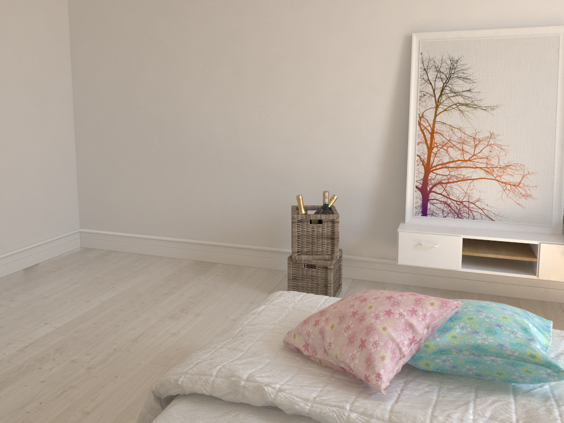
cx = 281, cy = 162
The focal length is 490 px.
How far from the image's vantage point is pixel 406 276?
3170mm

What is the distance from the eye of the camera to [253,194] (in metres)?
3.48

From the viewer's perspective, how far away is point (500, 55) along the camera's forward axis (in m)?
2.82

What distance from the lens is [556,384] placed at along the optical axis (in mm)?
1176

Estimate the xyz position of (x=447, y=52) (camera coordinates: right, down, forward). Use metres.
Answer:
(0.99, -0.66, 2.91)

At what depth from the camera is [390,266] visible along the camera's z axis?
10.5ft

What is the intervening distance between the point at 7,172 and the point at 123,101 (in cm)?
95

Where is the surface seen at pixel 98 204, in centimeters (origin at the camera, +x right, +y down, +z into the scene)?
(-149, 34, 395)

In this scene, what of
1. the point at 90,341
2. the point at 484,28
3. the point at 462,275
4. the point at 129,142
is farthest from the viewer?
the point at 129,142

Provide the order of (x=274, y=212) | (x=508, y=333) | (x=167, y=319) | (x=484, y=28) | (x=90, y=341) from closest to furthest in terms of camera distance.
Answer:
(x=508, y=333)
(x=90, y=341)
(x=167, y=319)
(x=484, y=28)
(x=274, y=212)

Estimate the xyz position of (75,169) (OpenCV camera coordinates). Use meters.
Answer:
(-1.69, 0.06, 3.97)

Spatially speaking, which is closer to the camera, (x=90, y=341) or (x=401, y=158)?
(x=90, y=341)

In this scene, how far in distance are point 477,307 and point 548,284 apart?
1.97 metres

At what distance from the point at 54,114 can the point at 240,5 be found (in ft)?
5.49

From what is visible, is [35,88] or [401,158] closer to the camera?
[401,158]

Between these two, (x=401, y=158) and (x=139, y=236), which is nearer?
(x=401, y=158)

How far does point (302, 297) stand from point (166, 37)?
2.53 metres

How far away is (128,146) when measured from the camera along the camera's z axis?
3791 mm

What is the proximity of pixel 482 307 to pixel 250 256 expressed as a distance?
2.39 m

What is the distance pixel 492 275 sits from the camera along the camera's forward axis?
3.00 metres

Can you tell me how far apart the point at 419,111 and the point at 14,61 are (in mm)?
2761

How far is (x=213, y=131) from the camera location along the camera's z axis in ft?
11.6

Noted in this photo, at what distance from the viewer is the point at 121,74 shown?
374cm
